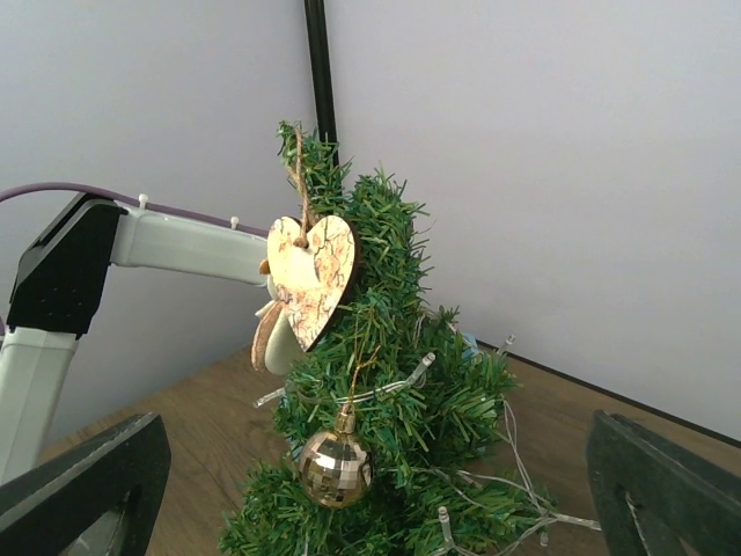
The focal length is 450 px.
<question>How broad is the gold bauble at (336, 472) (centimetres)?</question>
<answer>3.4 centimetres</answer>
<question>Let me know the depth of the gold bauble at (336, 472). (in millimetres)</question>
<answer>211 millimetres</answer>
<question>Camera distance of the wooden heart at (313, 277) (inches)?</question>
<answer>10.0 inches</answer>
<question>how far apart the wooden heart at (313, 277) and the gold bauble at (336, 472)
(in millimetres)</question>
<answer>102 millimetres</answer>
